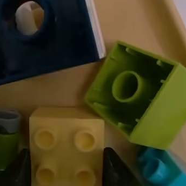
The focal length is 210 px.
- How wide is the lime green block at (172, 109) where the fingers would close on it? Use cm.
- around 4.2cm
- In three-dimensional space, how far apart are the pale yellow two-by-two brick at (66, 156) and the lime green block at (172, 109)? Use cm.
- around 4.6cm
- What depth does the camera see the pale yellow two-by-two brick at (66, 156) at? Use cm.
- around 8.9cm
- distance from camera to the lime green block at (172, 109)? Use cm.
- around 8.1cm
